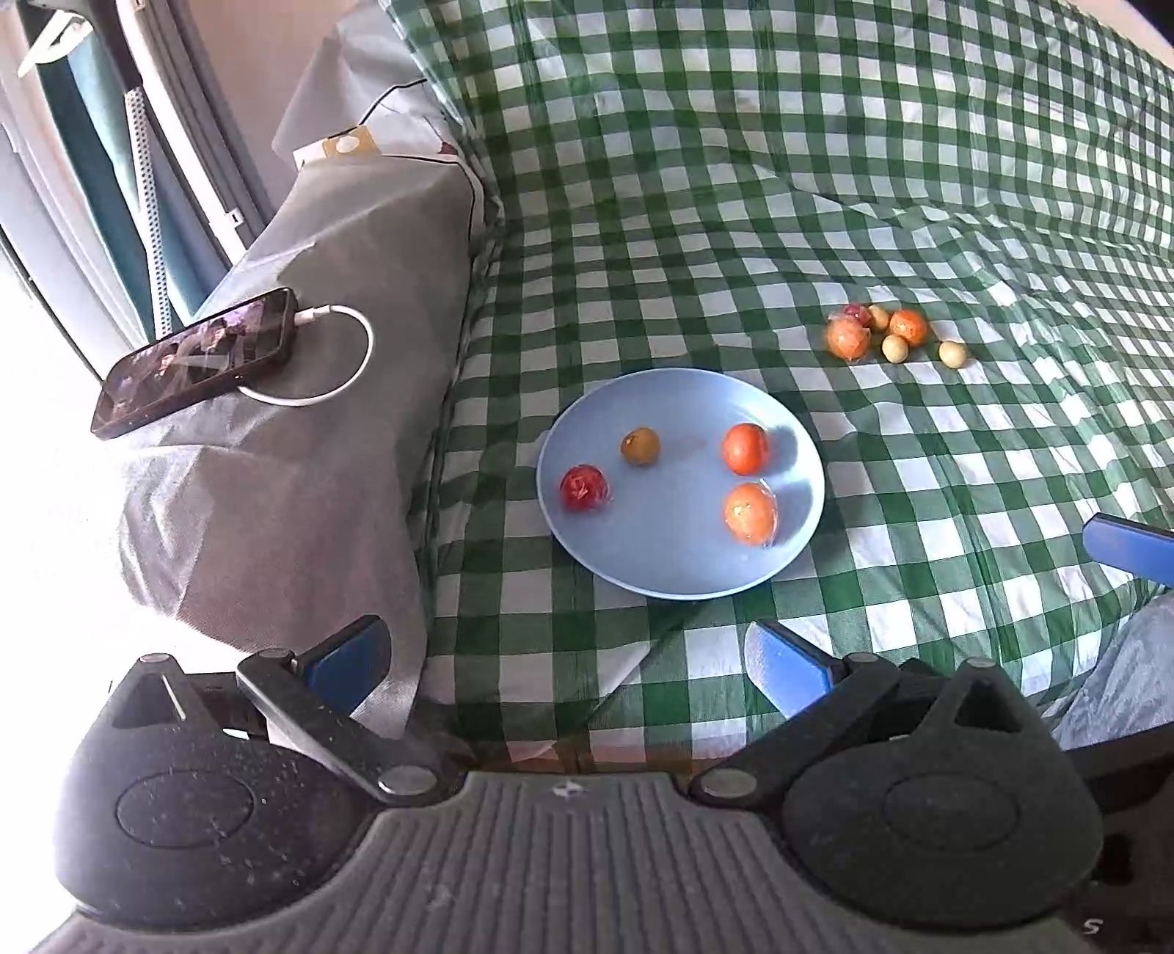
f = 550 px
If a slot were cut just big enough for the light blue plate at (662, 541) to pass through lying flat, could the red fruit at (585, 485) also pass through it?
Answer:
Yes
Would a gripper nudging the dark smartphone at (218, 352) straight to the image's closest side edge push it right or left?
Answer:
Left
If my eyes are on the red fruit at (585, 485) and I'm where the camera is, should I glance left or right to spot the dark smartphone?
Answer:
Left
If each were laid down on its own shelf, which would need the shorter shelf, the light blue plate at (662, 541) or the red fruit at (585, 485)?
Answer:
The red fruit
